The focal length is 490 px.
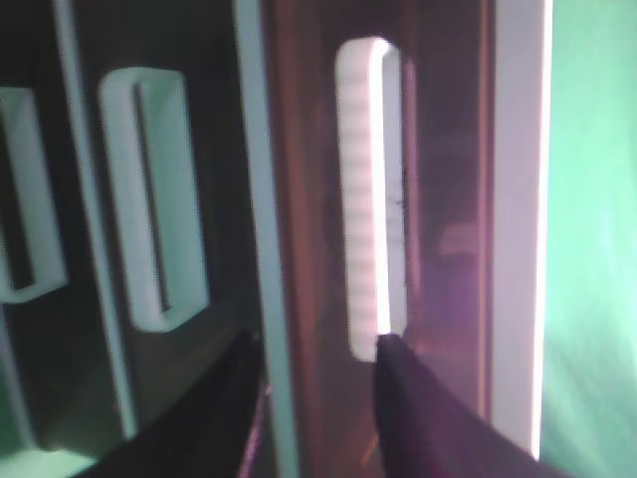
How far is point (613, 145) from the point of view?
326 millimetres

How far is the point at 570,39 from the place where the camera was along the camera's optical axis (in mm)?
321

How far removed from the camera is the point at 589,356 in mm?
367

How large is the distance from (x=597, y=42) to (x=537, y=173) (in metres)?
0.241

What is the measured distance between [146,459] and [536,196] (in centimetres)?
11.4

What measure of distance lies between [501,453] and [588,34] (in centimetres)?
32.5

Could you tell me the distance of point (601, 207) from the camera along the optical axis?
337mm

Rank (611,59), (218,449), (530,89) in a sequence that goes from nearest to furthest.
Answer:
(218,449) → (530,89) → (611,59)

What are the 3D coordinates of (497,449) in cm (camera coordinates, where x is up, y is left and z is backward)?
(-3.4, -2.6, -7.2)

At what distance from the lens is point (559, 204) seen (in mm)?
348

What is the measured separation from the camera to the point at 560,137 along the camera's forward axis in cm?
33.7

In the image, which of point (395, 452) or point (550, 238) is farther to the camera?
point (550, 238)

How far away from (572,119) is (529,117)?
23.5 centimetres

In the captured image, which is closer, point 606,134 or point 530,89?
point 530,89

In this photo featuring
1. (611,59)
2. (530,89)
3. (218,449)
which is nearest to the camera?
(218,449)

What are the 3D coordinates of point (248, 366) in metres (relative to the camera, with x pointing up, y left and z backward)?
(-0.028, 0.014, -0.094)

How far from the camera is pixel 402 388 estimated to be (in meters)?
0.089

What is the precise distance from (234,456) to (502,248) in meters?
0.096

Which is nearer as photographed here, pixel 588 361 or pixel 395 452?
pixel 395 452

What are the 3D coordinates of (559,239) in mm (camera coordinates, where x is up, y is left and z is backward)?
(-13, -172, -353)

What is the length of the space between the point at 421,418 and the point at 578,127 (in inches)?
12.26

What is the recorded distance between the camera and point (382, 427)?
0.327 feet

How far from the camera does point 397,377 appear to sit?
0.093 m
